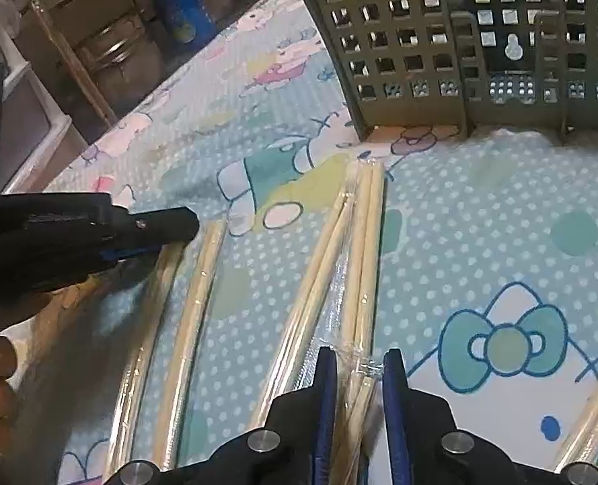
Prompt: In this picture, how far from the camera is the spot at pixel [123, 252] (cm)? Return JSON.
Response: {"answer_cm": 17.4}

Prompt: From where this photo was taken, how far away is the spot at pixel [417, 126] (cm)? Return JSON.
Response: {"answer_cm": 21.6}

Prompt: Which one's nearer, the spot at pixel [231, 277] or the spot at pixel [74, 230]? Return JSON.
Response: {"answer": "spot at pixel [74, 230]"}

